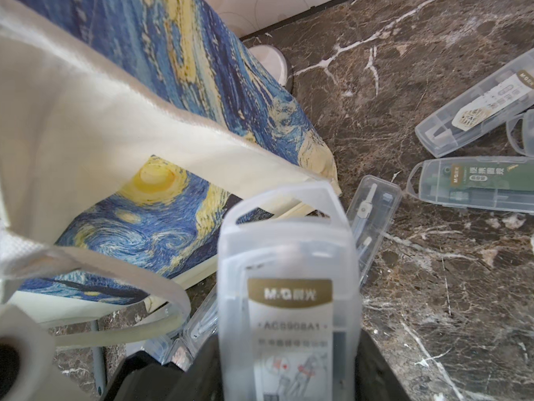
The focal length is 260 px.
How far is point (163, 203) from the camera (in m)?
0.204
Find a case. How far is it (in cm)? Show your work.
Position in the image: (530, 77)
Endpoints: (485, 78), (509, 119)
Size in pixels = √((509 − 485)² + (119 − 78)²) = 48 px
True size ≈ 4.4 cm
Depth = focal length × true size ÷ size in pixels = 260 × 4.4 ÷ 48 = 23.8 cm
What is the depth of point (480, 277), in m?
0.236
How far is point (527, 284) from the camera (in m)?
0.220
